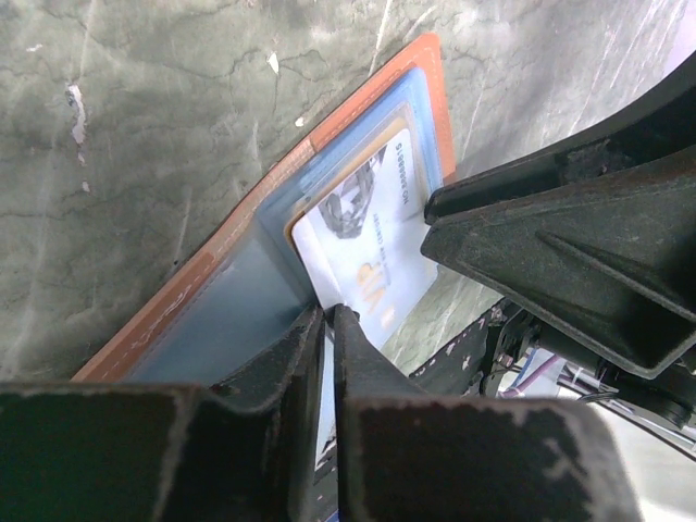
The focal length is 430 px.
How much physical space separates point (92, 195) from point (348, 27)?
8.3 cm

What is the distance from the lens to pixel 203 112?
0.327 ft

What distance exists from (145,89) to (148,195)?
0.075 feet

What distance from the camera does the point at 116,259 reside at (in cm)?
9.7

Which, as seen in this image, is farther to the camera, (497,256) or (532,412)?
(497,256)

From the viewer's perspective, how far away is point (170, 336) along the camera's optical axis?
11.4 cm

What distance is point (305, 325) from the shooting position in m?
0.12

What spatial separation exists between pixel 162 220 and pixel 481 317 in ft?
0.80

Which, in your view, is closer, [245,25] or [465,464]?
[465,464]

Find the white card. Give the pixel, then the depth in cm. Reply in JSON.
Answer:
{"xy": [364, 245], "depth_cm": 15.4}

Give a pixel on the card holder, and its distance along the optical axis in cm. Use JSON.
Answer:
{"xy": [234, 310], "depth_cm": 12.8}

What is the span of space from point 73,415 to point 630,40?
41.6cm

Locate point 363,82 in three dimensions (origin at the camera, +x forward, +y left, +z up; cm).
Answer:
(13.4, -0.5, 5.7)

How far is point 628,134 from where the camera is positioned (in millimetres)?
143

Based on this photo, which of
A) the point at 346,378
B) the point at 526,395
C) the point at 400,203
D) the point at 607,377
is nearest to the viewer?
the point at 346,378

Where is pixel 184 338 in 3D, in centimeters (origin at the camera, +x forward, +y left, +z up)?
(11.8, 4.5, -2.1)

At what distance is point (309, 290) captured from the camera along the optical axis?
0.15 metres

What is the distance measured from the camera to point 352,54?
126 millimetres

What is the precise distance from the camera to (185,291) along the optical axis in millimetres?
113
